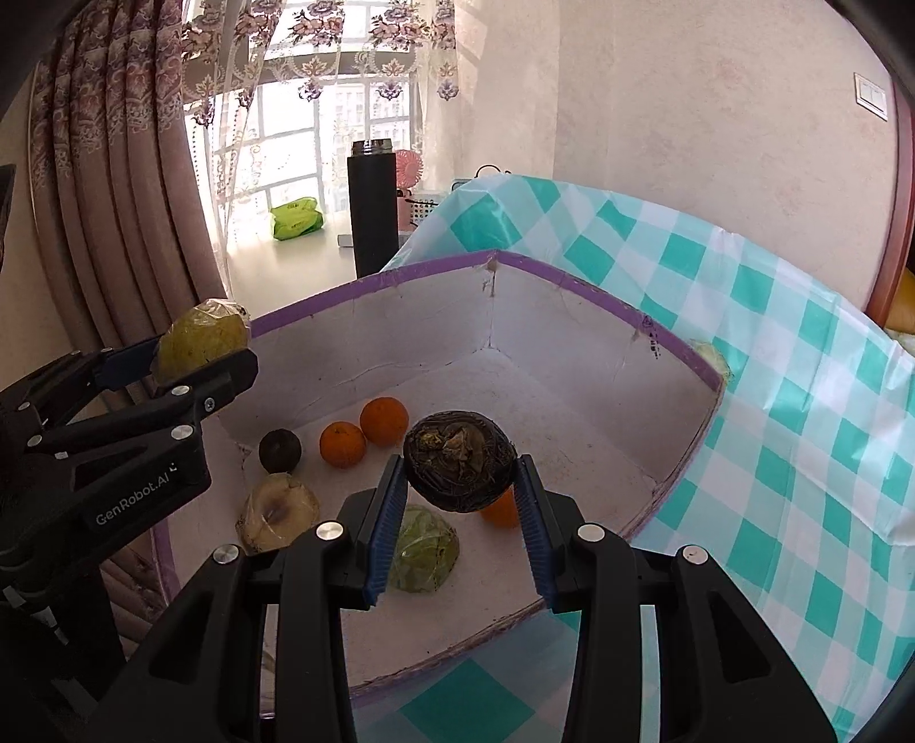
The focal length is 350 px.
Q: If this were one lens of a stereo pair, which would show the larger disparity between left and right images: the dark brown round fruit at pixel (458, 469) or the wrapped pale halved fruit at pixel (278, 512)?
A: the dark brown round fruit
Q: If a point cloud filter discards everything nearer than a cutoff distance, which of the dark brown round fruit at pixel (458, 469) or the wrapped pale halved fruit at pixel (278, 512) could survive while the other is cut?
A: the wrapped pale halved fruit
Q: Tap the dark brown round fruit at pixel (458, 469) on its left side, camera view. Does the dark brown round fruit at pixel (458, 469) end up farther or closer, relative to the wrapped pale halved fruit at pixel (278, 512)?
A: farther
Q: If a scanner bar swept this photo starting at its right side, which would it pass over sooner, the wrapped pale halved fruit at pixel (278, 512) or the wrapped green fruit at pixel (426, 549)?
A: the wrapped green fruit
